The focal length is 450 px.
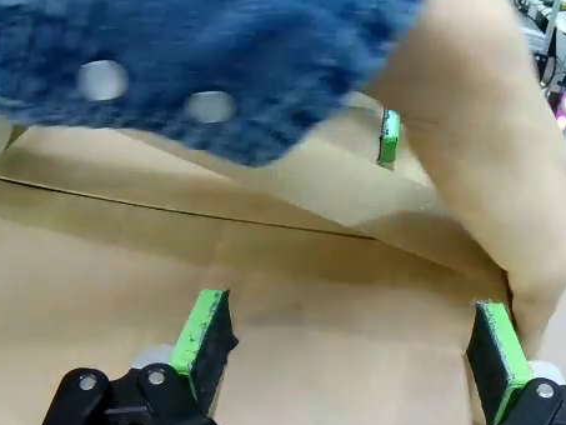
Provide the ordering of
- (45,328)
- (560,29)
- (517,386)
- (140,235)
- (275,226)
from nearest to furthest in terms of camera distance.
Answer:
(517,386)
(45,328)
(140,235)
(275,226)
(560,29)

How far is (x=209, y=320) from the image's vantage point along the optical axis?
0.12 meters

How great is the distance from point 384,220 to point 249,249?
62 mm

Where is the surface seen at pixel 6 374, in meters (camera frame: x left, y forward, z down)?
(0.095, 0.128, 0.055)

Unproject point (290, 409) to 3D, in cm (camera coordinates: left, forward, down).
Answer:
(-0.1, 12.8, 5.9)

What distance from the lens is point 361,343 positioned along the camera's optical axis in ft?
0.50

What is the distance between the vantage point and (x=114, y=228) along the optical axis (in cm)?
18.6

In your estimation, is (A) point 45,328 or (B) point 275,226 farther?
(B) point 275,226

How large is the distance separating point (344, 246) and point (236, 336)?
0.245 feet

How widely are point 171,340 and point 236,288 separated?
0.105ft

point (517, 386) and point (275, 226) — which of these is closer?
point (517, 386)

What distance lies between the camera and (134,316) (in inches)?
5.99

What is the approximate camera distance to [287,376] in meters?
0.14

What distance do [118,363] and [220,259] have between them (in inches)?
2.26

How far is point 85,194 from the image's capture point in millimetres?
209

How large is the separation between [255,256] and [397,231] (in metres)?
0.07

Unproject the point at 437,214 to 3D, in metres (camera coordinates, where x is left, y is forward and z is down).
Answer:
(-0.071, 0.201, 0.001)

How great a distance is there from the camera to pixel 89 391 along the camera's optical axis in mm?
89

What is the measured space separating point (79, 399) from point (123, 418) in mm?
11

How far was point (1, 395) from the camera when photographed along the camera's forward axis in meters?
0.12

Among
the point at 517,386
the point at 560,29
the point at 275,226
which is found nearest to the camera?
the point at 517,386

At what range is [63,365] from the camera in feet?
0.44
